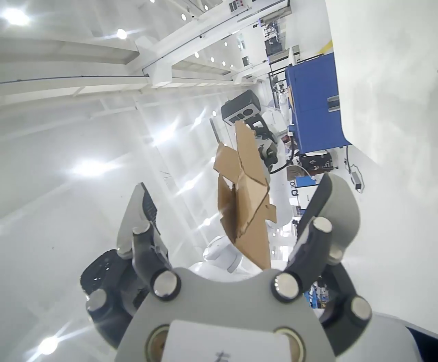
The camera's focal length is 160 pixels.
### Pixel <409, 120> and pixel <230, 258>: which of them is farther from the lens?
Pixel <230, 258>.

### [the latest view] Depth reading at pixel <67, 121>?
284 cm.

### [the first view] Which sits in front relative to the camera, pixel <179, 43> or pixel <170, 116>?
Pixel <179, 43>.

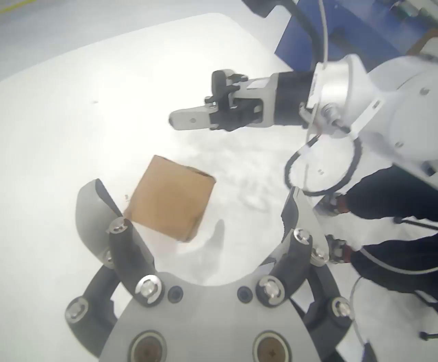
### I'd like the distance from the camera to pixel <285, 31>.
46 cm.

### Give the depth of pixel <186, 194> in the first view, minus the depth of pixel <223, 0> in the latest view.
291 cm.

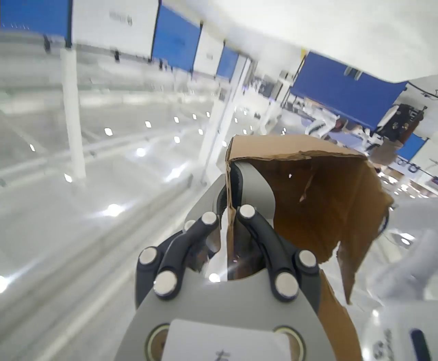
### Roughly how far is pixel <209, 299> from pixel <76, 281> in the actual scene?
356 cm.

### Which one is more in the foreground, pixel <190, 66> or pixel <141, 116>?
Pixel <190, 66>.

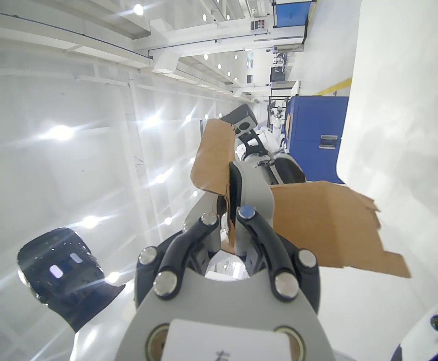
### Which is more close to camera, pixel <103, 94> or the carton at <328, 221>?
The carton at <328, 221>.

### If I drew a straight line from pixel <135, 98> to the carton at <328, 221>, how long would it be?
476 cm.

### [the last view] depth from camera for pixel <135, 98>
386 cm.

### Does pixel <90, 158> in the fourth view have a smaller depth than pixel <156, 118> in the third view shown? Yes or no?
Yes.

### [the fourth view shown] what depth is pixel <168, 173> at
488 cm.

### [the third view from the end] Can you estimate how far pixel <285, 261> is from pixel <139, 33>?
58 cm.

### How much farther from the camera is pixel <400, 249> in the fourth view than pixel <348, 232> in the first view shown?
21 cm.

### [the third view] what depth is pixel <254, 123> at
740 cm.

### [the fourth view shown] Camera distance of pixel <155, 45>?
390 cm.

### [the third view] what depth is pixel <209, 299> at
5 cm.

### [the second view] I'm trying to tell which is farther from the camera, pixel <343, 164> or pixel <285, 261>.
Pixel <343, 164>.

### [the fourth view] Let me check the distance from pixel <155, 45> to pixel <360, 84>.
497 cm.

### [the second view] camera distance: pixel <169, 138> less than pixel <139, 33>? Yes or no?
Yes.

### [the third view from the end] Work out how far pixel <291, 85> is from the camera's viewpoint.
16 cm.

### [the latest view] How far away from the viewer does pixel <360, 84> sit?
50 cm.

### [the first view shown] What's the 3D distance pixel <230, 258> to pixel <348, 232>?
62 cm.

